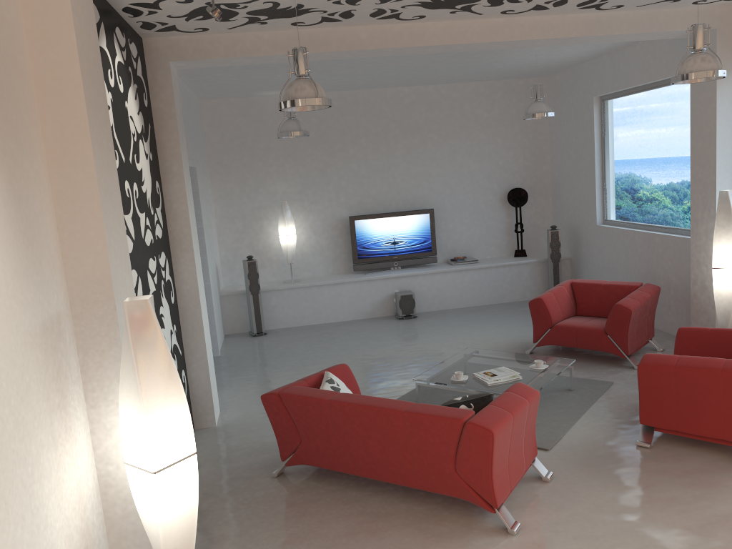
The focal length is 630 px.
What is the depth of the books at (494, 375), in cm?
576.0
